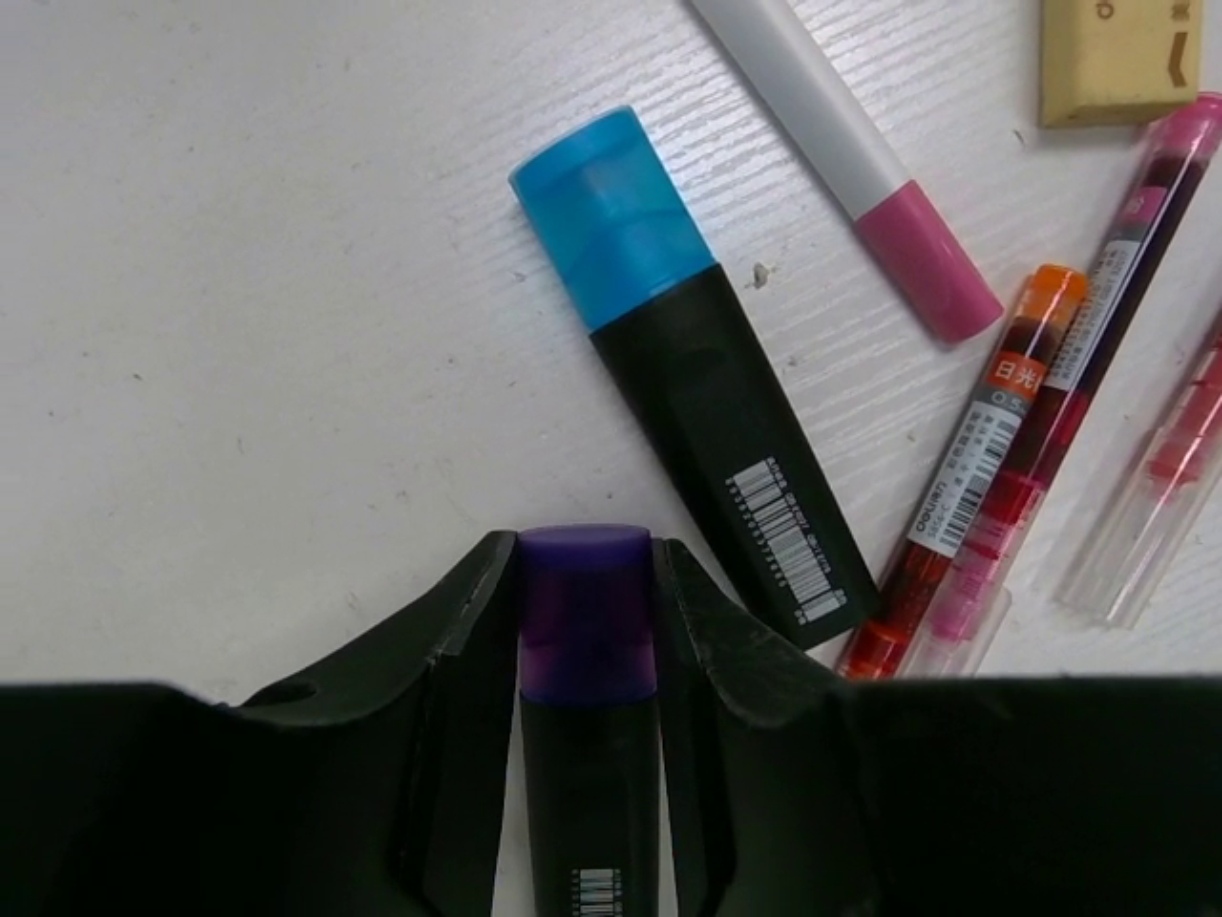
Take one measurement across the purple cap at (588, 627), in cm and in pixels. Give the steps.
Physical size ≈ 3.3 cm
Edges: (588, 526), (588, 705)
Size in pixels = 705 - 526 = 179 px
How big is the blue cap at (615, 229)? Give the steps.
Physical size ≈ 3.2 cm
Edges: (566, 138), (653, 297)
Size in pixels = √((653 - 566)² + (297 - 138)²) = 181 px
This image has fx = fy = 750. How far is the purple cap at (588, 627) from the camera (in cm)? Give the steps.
Distance from the camera = focal length × physical size / size in pixels = 750 × 3.3 / 179 = 13.8 cm
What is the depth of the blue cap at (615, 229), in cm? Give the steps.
Distance from the camera = focal length × physical size / size in pixels = 750 × 3.2 / 181 = 13.3 cm
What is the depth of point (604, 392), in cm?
14.9
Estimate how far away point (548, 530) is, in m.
0.148
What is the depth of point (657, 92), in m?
0.142
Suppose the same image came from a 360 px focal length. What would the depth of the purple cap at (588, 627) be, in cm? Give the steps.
Distance from the camera = focal length × physical size / size in pixels = 360 × 3.3 / 179 = 6.6 cm
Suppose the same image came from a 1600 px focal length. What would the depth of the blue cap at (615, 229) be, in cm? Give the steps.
Distance from the camera = focal length × physical size / size in pixels = 1600 × 3.2 / 181 = 28.3 cm
